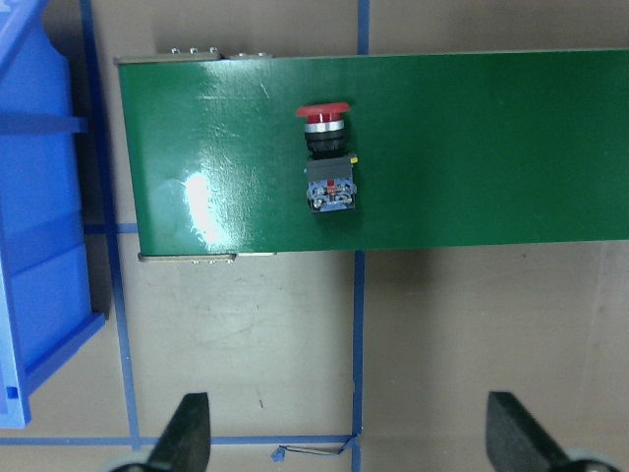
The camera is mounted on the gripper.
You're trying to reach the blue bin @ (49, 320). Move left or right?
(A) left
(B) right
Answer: (A) left
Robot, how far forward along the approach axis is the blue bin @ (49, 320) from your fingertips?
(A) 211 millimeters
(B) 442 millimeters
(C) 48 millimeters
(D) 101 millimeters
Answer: (A) 211 millimeters
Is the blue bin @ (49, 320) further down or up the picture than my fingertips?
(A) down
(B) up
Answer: (B) up
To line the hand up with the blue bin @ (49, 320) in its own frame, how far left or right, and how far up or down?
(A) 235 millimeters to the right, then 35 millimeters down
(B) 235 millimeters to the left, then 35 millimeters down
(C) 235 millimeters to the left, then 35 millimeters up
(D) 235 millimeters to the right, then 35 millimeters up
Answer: (B) 235 millimeters to the left, then 35 millimeters down
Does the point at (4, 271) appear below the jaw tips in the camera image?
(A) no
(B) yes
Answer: (A) no
